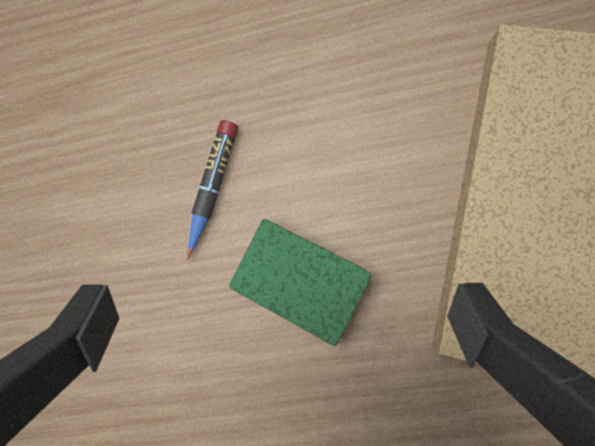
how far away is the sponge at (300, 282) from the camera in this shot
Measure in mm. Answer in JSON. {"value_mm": 273}
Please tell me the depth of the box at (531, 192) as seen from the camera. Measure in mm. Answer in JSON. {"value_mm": 256}
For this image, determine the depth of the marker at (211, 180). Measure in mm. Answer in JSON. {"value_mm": 308}
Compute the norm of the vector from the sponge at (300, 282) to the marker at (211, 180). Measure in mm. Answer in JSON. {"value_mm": 107}
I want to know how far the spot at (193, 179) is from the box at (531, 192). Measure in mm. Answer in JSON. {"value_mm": 248}
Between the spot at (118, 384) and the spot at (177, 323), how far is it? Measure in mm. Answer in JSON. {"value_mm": 69}
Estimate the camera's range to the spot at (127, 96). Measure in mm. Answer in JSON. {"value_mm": 345}
